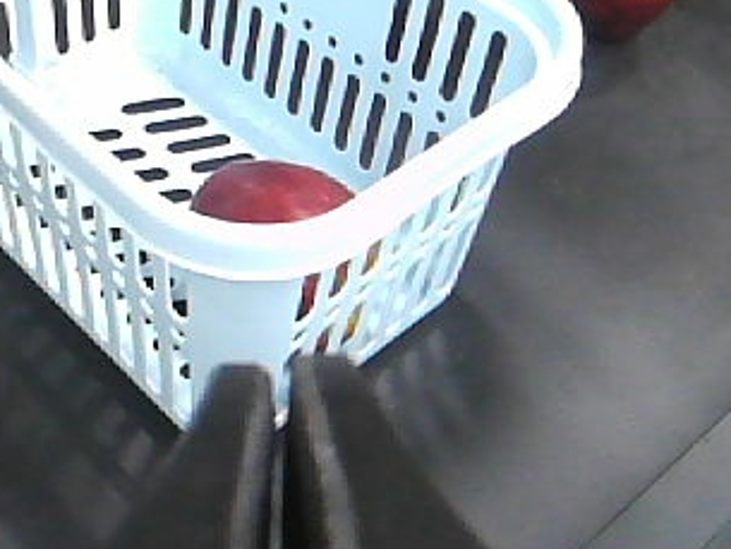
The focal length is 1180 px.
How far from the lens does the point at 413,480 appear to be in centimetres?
9.4

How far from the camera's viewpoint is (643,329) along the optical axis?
1.763 ft

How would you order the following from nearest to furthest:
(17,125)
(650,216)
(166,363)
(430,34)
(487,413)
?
1. (17,125)
2. (166,363)
3. (487,413)
4. (430,34)
5. (650,216)

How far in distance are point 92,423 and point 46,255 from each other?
69 millimetres

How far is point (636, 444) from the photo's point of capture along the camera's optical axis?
19.57 inches

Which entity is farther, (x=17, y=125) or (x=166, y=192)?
(x=166, y=192)

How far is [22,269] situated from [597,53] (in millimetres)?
346

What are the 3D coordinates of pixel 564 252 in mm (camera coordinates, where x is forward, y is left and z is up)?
(562, -93, 11)

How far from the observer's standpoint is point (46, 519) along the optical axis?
43.9 centimetres

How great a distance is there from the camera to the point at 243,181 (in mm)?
432

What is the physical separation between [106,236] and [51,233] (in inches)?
1.85

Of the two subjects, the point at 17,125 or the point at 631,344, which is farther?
the point at 631,344

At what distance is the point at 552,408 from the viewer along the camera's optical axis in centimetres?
50.3

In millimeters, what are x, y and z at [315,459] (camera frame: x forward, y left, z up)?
(96, 4, -15)

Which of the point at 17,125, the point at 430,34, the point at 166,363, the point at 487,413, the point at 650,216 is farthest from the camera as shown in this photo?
the point at 650,216

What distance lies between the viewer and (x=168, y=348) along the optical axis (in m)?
0.429

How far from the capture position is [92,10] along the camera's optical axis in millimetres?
603

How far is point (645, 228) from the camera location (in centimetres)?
58.0

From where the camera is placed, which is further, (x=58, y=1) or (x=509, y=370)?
(x=58, y=1)

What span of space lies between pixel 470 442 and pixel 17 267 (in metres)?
0.208

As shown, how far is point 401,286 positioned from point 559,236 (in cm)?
13.2

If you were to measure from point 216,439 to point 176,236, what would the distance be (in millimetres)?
250

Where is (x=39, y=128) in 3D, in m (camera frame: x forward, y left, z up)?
(0.368, 0.104, 0.046)
